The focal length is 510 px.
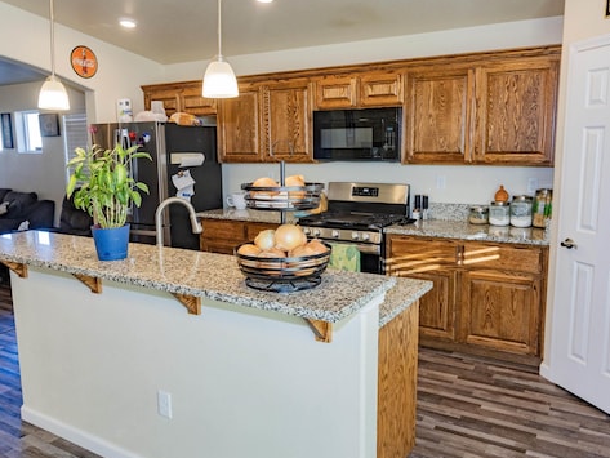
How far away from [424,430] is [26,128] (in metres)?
6.85

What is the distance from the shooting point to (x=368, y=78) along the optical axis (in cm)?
411

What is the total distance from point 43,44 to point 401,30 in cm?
306

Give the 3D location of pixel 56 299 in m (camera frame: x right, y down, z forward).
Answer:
(-1.29, 0.37, 2.59)

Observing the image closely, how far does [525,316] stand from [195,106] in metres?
3.44

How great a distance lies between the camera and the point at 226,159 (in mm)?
4966

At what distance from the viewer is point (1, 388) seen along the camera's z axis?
10.5 feet

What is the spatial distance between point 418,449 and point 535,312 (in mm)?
1444

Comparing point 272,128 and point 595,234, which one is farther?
point 272,128

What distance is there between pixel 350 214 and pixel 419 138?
913mm

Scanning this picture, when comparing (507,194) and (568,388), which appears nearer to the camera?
(568,388)

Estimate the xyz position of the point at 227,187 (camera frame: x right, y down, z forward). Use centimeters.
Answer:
(-82, -43, 532)

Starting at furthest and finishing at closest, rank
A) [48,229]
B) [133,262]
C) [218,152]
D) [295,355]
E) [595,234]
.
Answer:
[48,229]
[218,152]
[595,234]
[133,262]
[295,355]

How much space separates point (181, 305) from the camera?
2119 mm

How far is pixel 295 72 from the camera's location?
4.41m

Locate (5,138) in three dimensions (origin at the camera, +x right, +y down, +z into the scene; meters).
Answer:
(-4.40, -1.33, 7.34)

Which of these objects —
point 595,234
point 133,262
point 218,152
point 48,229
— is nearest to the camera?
point 133,262

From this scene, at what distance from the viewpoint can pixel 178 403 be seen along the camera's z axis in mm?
2220

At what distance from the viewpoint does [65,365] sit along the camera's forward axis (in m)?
2.63

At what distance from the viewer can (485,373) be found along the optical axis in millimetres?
3474

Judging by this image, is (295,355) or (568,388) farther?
(568,388)

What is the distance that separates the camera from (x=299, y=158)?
4517mm

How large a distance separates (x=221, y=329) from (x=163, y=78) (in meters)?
4.31
